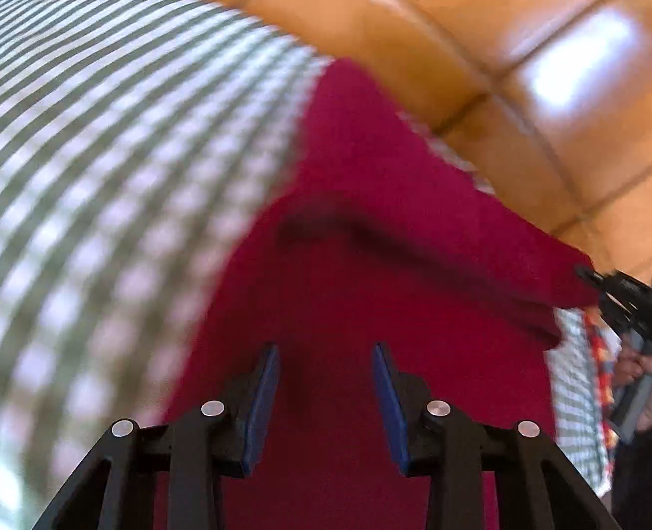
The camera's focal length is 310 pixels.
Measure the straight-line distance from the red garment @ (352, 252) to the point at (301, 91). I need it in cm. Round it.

20cm

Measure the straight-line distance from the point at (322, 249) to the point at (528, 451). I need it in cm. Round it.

15cm

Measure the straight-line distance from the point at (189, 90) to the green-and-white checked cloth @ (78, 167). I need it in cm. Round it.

12cm

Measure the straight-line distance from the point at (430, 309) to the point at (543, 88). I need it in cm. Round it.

49cm

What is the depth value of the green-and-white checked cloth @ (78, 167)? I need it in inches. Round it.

5in

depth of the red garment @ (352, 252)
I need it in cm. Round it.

20cm

